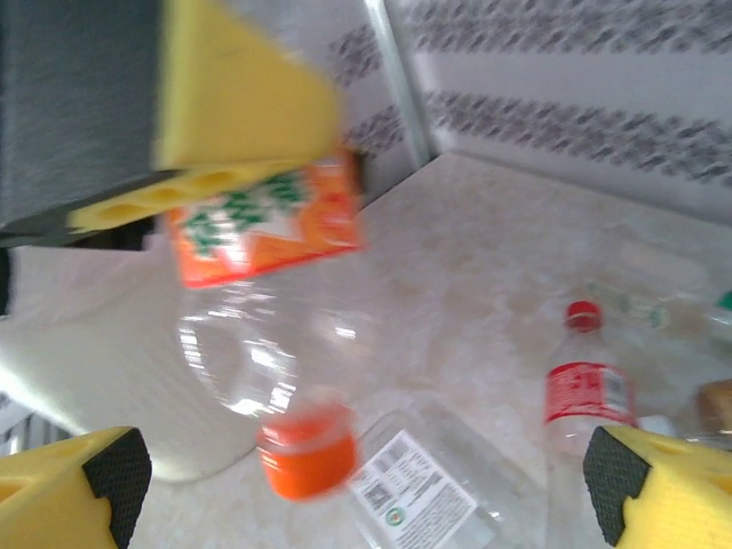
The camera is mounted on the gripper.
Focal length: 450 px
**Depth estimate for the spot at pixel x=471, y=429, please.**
39.8 centimetres.

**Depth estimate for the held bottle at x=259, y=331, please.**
12.3 centimetres.

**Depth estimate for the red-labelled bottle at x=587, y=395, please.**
31.9 centimetres.

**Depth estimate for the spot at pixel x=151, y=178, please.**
8.6 centimetres.

